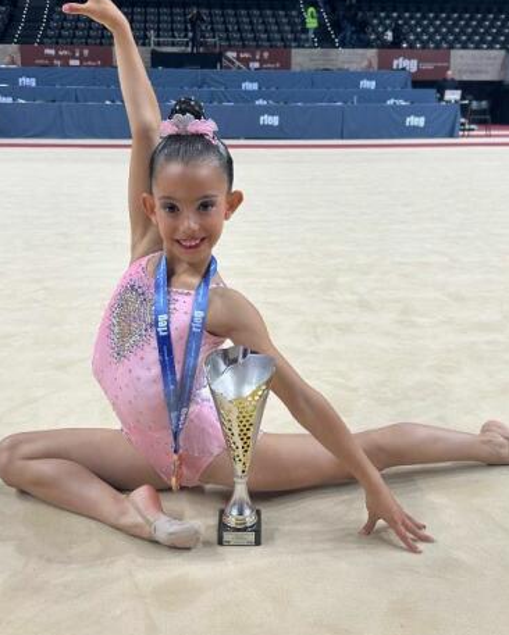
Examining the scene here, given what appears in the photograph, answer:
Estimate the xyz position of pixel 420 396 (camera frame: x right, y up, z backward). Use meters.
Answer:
(0.57, -0.27, -2.56)

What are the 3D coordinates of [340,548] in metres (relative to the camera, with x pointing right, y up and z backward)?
(0.19, -0.52, -1.66)

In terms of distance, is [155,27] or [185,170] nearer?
[185,170]

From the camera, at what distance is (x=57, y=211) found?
6.73 meters

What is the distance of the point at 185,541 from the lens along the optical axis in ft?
5.29

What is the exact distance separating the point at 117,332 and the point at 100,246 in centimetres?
346

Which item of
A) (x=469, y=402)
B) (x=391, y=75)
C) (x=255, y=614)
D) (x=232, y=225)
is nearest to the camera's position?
(x=255, y=614)

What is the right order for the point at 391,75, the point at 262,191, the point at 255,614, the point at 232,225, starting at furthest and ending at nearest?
the point at 391,75
the point at 262,191
the point at 232,225
the point at 255,614

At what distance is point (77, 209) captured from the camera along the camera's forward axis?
6.90 m

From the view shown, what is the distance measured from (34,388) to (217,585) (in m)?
1.33

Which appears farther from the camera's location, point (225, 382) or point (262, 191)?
point (262, 191)

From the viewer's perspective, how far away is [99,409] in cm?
245

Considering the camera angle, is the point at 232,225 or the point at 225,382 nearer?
the point at 225,382

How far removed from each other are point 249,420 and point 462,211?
581 cm

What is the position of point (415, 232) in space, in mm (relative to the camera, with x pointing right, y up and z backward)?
(1247, 657, -5803)

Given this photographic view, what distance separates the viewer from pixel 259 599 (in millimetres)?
1463

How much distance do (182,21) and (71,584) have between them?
24479 millimetres

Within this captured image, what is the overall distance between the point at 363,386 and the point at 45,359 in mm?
1233

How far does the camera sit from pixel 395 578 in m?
1.54

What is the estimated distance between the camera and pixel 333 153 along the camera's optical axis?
13750mm

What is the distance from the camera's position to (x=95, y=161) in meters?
11.7

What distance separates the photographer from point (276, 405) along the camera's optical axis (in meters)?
2.58

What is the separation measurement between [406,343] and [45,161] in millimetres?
9787
